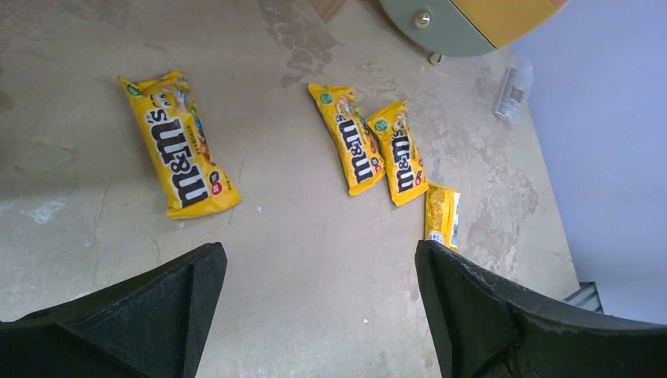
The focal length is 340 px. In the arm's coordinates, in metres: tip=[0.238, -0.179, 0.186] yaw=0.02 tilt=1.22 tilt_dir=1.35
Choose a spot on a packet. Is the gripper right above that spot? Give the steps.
Packet: pixel (197, 187)
Where the gripper would land: (217, 274)
Offset right in the image ≈ -0.028 m
Offset up in the image ≈ 0.067 m
Image right, in the arm's axes = (cos(yaw), sin(yaw)) = (cos(0.02), sin(0.02)) = (1.000, 0.020)
Image up, in the arm's axes = (-sin(yaw), cos(yaw)) = (-0.020, 1.000)
Move = offset right × image right + offset up × image up = -0.028 × (1.000, 0.020) + 0.067 × (-0.020, 1.000) = (-0.029, 0.066) m
Goal = tip + move = (0.238, -0.179) + (-0.029, 0.066) = (0.209, -0.113) m
Length of the move = √((-0.029)² + 0.066²) = 0.072 m
Lined up (within 0.02 m)? 0.072 ≥ 0.02, so no
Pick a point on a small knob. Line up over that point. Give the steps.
Small knob: pixel (425, 17)
Where the gripper would land: (217, 274)
Offset right in the image ≈ 0.212 m
Offset up in the image ≈ 0.332 m
Image right, in the arm's axes = (cos(yaw), sin(yaw)) = (cos(0.02), sin(0.02)) = (1.000, 0.020)
Image up, in the arm's axes = (-sin(yaw), cos(yaw)) = (-0.020, 1.000)
Move = offset right × image right + offset up × image up = 0.212 × (1.000, 0.020) + 0.332 × (-0.020, 1.000) = (0.205, 0.336) m
Goal = tip + move = (0.238, -0.179) + (0.205, 0.336) = (0.443, 0.157) m
Length of the move = √(0.205² + 0.336²) = 0.394 m
Already lined up (within 0.02 m)? 0.394 ≥ 0.02, so no
